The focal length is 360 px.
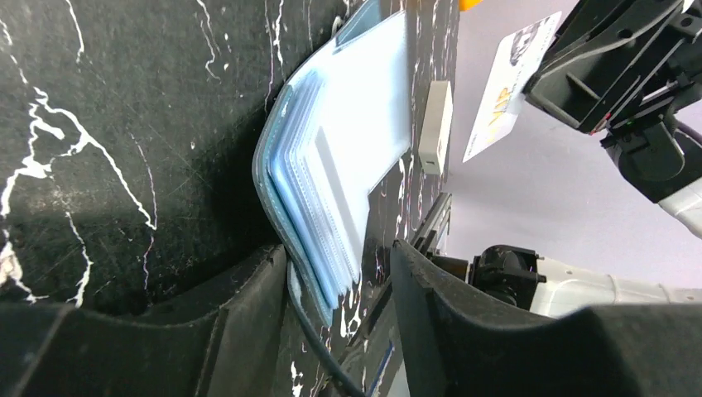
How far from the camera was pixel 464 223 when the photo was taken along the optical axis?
0.769 meters

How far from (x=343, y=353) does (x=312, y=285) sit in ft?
0.437

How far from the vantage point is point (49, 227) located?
6.3 cm

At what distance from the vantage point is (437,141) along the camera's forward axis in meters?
0.399

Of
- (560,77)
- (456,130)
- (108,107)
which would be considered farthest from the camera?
(456,130)

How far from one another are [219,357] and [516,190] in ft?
2.411

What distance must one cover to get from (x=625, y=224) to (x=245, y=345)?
77.5cm

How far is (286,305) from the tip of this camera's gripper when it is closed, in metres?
0.035

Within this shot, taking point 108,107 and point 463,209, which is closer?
point 108,107

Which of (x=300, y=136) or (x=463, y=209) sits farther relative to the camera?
(x=463, y=209)

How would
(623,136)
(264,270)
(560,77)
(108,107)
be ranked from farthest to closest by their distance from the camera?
(623,136)
(560,77)
(264,270)
(108,107)

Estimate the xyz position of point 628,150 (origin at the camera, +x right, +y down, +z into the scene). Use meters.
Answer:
(0.256, -0.047, 0.318)

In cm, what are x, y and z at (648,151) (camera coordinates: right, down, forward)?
(26.7, -4.4, 31.0)

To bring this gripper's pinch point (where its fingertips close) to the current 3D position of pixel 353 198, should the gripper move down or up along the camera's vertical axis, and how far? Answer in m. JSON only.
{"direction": "up", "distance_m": 0.019}

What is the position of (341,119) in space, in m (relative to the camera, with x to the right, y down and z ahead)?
(-0.001, -0.033, 0.144)

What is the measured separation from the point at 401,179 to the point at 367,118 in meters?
0.157

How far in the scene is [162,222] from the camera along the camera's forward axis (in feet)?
0.283

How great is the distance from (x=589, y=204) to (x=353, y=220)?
0.668 m

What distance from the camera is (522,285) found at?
42.9cm

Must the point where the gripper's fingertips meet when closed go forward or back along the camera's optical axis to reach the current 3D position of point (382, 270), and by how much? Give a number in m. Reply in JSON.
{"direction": "forward", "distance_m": 0.164}

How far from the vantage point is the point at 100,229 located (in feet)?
0.237

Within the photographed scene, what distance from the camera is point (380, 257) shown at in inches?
11.80

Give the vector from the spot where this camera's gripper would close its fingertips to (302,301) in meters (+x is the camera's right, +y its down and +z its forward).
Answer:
(-0.017, 0.029, 0.017)

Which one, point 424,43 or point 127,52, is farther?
point 424,43

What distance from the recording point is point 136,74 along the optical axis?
0.074 metres

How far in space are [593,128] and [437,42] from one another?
0.209 metres

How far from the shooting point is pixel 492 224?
2.448 feet
